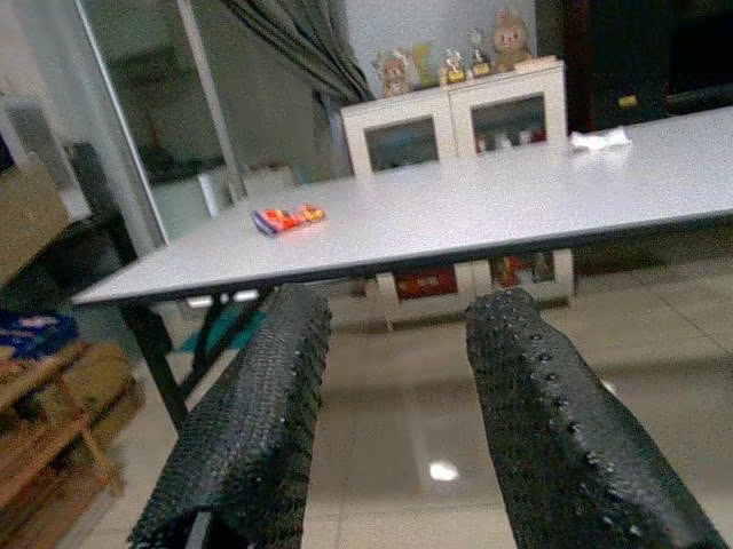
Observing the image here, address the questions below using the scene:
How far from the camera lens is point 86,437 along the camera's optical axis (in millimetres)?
1147

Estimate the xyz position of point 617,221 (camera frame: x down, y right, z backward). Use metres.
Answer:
(-0.058, 0.300, -0.541)

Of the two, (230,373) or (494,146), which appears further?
(494,146)

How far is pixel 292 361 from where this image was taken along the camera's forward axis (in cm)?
7.1

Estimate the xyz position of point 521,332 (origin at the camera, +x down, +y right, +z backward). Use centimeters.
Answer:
(1.1, 2.7, -8.0)

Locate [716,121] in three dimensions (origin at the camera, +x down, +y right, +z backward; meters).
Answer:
(-0.290, 0.688, -0.891)

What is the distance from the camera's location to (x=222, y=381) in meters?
0.068

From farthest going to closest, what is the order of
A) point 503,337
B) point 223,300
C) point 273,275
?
point 223,300 → point 273,275 → point 503,337

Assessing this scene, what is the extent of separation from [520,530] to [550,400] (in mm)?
27

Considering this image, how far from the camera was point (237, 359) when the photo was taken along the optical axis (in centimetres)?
7.3

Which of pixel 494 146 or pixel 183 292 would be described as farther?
pixel 494 146

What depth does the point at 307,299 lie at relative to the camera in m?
0.095

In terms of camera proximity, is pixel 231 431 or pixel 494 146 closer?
pixel 231 431

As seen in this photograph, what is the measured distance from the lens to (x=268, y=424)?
0.199ft

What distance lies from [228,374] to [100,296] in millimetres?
783

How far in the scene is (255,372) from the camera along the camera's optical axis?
0.068 m

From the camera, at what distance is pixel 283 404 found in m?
0.064

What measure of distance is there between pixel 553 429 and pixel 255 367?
4.3cm

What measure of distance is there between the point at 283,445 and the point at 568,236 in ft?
1.792

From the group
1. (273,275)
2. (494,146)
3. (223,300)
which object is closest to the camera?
(273,275)

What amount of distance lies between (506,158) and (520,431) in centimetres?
101.7

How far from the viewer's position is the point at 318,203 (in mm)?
1005

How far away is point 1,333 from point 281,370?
60.86 inches
